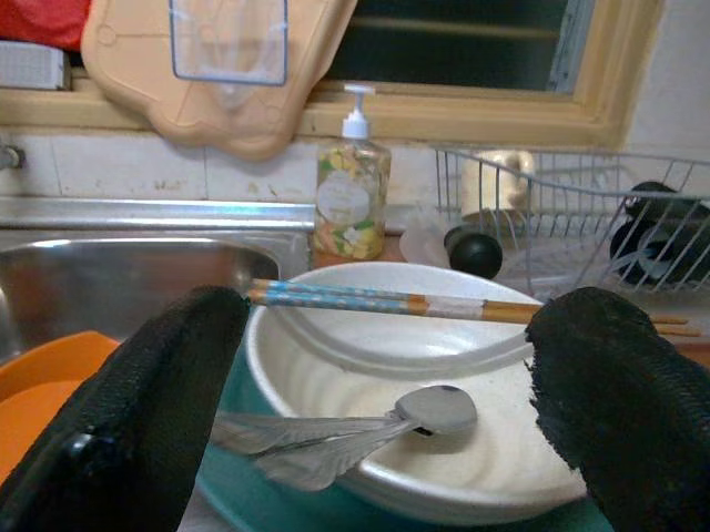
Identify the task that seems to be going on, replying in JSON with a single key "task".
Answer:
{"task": "handling a pair of chopsticks over a bowl beside a kitchen sink"}
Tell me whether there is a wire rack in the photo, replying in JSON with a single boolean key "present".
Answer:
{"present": true}
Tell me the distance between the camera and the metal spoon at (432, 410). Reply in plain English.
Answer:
I'd estimate 0.222m.
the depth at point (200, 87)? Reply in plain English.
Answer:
It's roughly 0.531m from the lens.
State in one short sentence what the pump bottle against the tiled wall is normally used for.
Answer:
It is normally used to dispense liquid, such as soap, by pressing the pump.
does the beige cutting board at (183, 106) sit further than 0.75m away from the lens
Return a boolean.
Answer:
False
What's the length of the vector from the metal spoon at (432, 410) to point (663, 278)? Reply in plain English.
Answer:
0.300m
